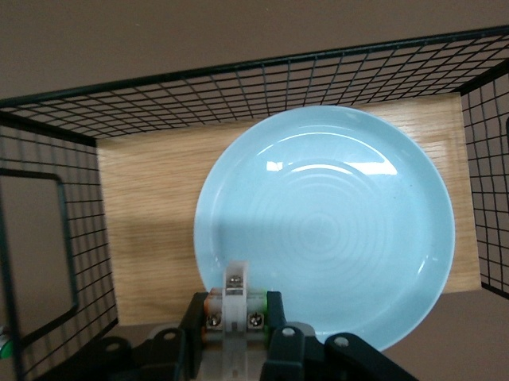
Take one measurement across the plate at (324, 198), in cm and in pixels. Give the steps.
Physical size ≈ 17.9 cm
Edges: (213, 166), (448, 275)
Size in pixels = √((448 − 213)² + (275 − 166)²) = 259 px
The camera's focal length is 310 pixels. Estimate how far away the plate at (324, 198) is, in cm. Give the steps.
Distance = focal length × physical size / size in pixels = 310 × 17.9 / 259 = 21.4 cm
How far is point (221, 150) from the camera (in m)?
0.24
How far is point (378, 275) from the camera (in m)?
0.23
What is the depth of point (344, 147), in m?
0.23
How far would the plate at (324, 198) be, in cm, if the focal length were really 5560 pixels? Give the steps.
Distance = focal length × physical size / size in pixels = 5560 × 17.9 / 259 = 384.3 cm
